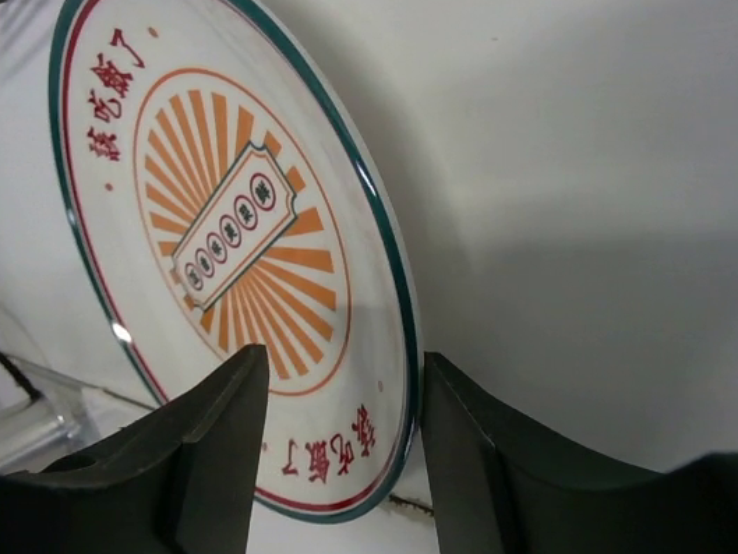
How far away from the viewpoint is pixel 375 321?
14.5 centimetres

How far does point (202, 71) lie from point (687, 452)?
154mm

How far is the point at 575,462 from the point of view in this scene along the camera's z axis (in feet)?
0.241

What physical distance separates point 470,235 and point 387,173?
2.7cm

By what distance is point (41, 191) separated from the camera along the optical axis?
12.48 inches

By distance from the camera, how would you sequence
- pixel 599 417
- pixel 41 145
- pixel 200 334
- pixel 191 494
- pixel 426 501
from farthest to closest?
pixel 41 145 > pixel 200 334 > pixel 426 501 > pixel 599 417 > pixel 191 494

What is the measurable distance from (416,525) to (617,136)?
14.4cm

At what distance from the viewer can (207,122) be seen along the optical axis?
16.3cm

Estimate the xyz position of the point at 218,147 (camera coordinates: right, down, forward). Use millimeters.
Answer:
(-46, -39, 165)

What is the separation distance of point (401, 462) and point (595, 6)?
113mm

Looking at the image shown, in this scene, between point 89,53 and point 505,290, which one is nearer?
point 505,290

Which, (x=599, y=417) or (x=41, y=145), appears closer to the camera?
(x=599, y=417)

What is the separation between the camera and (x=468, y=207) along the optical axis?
5.09 inches

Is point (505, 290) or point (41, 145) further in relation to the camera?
point (41, 145)

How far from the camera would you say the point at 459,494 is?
0.312 feet

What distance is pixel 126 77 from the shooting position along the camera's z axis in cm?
17.7

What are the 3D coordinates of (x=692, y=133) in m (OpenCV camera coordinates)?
(0.055, -0.025, 0.095)

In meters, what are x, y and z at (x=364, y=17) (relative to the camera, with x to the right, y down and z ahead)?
(-0.001, -0.060, 0.128)

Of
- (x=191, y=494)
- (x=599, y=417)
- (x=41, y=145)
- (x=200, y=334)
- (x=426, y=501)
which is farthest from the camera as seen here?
(x=41, y=145)

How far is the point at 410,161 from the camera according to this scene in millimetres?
135

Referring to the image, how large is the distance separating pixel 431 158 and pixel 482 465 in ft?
0.246

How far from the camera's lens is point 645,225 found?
10.6 centimetres

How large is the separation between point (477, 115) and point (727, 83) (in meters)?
0.045
